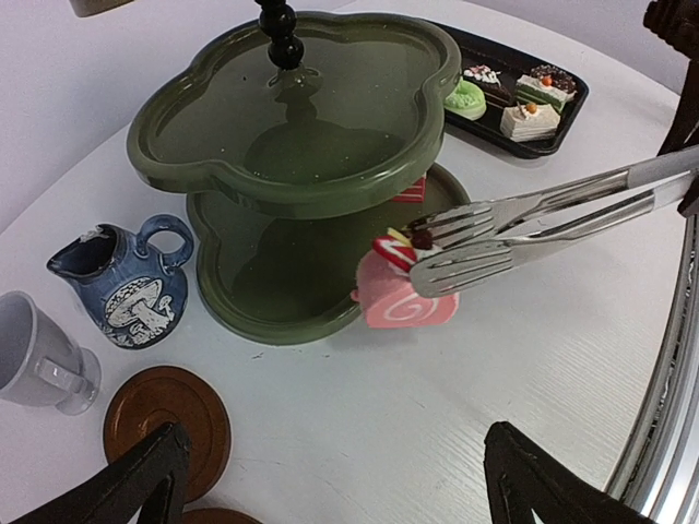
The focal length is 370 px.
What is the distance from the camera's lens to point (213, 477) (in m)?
0.22

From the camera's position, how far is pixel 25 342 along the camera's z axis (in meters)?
0.23

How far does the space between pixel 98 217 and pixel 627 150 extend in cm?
66.7

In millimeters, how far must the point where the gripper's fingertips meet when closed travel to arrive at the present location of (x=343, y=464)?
160

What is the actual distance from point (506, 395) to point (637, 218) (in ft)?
0.84

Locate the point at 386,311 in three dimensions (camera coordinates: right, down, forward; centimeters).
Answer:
(2.8, 3.3, 21.8)

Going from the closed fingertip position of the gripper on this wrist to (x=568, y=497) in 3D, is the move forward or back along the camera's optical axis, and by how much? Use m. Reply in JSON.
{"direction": "back", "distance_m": 0.040}

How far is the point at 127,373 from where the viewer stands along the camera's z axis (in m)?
0.27

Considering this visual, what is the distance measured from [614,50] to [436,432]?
80.0 cm

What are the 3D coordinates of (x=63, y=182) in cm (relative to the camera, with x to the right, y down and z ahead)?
(-39.5, -10.5, 42.8)

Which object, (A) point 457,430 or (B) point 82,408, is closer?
(A) point 457,430

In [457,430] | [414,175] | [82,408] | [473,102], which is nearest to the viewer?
[414,175]

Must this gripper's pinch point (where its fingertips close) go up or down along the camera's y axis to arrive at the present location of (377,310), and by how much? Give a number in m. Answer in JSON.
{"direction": "up", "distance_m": 0.020}

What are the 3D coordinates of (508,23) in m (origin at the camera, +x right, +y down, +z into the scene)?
(0.336, -0.459, 0.585)

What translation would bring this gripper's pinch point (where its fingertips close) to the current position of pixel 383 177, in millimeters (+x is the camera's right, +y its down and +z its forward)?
(22, -90, 80)

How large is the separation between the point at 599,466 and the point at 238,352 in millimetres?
293

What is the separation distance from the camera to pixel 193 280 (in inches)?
12.53

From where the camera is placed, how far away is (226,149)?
0.711 ft

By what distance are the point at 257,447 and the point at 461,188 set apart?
0.28 meters

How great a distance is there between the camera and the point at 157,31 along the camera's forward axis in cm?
45.1

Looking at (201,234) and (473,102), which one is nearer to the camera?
(201,234)

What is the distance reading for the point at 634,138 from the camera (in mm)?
382

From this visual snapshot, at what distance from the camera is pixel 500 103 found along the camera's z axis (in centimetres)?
40.4

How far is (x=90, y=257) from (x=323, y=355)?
20.5 cm

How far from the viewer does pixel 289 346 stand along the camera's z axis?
0.28 meters

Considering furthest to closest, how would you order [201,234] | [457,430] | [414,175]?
[201,234]
[457,430]
[414,175]

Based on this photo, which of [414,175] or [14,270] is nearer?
[414,175]
